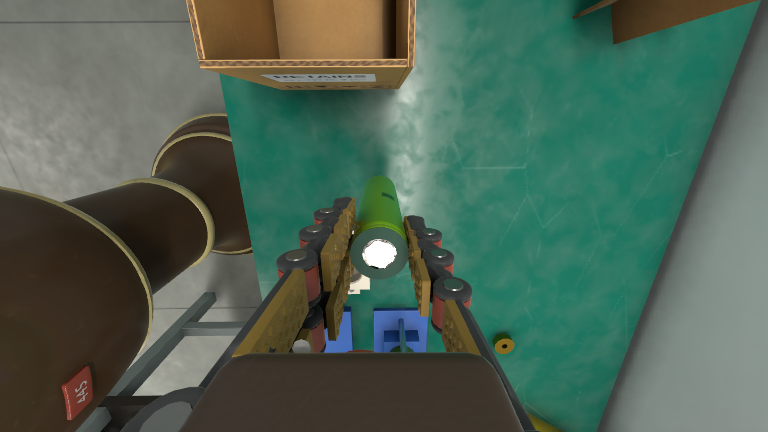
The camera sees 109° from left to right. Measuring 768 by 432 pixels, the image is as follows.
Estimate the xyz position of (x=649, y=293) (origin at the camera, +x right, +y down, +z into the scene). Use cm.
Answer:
(39.8, 11.6, 41.2)

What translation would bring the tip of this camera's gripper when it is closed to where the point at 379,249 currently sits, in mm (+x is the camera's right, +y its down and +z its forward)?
(0, 3, -16)

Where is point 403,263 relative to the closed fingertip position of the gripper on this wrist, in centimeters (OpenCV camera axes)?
(1.4, 1.1, -1.3)

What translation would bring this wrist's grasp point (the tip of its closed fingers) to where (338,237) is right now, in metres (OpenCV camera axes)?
(-0.018, -0.006, -0.043)

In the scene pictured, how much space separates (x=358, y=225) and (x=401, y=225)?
26mm

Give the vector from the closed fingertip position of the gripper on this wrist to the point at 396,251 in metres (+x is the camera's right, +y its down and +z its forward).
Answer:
(0.010, 0.004, -0.016)

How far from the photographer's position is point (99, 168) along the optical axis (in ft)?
3.680

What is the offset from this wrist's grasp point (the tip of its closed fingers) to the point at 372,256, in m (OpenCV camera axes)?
(-0.004, 0.007, -0.014)

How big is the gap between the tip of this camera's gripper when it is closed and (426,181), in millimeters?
188

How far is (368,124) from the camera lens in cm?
31.5

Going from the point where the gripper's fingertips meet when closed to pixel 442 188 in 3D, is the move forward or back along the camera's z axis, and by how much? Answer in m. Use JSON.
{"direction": "forward", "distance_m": 0.174}

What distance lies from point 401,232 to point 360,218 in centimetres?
3.2

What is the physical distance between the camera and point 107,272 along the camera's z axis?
14.81 inches

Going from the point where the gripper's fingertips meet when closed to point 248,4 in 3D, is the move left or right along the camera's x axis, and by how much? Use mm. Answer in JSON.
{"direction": "left", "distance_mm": 104}

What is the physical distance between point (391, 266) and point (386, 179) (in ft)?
0.423

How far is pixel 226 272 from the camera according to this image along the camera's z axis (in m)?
1.293

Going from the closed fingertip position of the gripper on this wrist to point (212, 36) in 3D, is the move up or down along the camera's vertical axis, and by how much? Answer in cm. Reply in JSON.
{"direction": "up", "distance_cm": 12.7}

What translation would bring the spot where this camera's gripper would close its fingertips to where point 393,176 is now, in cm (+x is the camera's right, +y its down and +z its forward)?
(1.4, -6.4, 16.8)

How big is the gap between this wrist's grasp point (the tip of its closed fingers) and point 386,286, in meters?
0.237

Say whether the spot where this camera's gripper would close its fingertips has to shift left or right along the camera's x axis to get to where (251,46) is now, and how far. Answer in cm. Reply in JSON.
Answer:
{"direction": "left", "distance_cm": 10.4}
